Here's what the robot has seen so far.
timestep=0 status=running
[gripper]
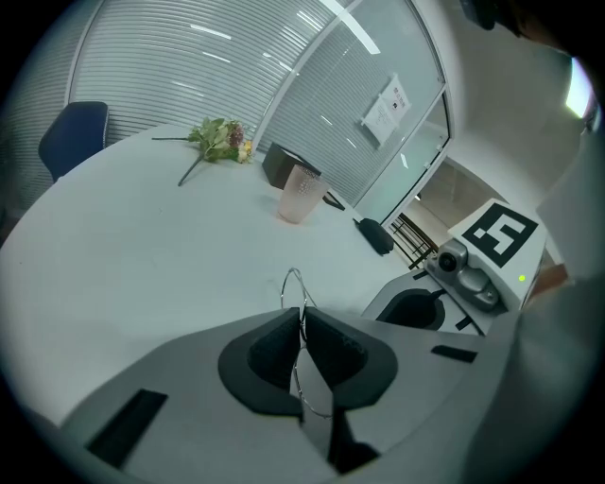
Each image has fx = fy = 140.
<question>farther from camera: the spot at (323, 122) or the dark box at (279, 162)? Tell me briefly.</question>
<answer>The spot at (323, 122).</answer>
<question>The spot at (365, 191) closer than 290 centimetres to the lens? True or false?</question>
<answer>True</answer>
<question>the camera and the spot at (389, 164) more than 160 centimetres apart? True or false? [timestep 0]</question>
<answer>False</answer>
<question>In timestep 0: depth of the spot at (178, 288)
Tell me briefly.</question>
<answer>Close to 9.5 centimetres.</answer>
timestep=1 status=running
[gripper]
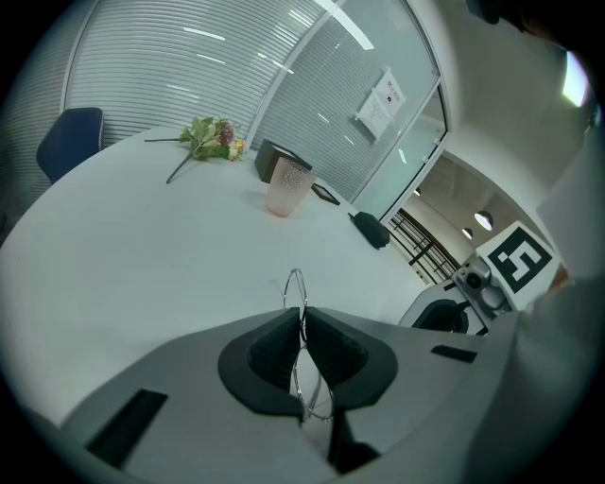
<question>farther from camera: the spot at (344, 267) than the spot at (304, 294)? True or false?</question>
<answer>True</answer>
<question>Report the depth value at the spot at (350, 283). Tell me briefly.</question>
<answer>About 22.9 centimetres.</answer>
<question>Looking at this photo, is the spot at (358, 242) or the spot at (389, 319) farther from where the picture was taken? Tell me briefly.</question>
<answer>The spot at (358, 242), I'd say.</answer>
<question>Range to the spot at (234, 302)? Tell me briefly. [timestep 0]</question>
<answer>It's roughly 11.7 centimetres from the lens.</answer>
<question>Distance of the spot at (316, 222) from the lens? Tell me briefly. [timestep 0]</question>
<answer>Looks like 34.9 centimetres.</answer>
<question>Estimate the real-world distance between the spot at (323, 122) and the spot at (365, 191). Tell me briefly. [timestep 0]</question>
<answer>81.2 centimetres</answer>
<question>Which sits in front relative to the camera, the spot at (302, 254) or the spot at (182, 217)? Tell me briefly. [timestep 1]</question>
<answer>That would be the spot at (182, 217).</answer>
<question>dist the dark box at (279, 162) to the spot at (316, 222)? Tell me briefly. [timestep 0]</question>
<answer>Looks like 19.7 centimetres.</answer>
